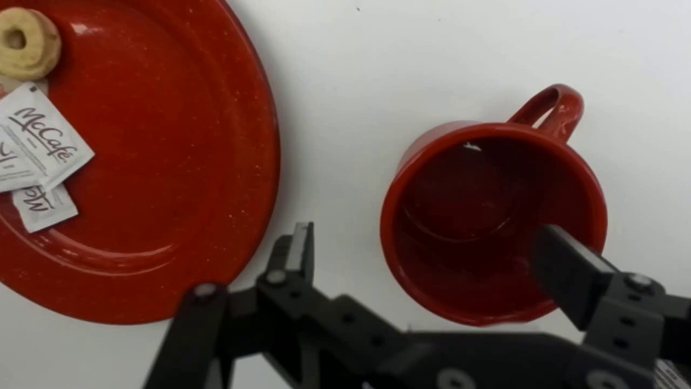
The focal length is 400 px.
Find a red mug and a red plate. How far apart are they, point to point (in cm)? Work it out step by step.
Red mug: at (493, 180), depth ≈ 24.2 cm
Red plate: at (162, 93), depth ≈ 25.3 cm
Offset across the image ≈ 21.4 cm
Depth offset = 25.3 - 24.2 = 1.1 cm
Straight-line distance = √(offset across the image² + depth offset²) = √(21.4² + 1.1²) = 21.4 cm
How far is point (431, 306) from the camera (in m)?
0.174
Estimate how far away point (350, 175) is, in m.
0.254
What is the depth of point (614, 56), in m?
0.219
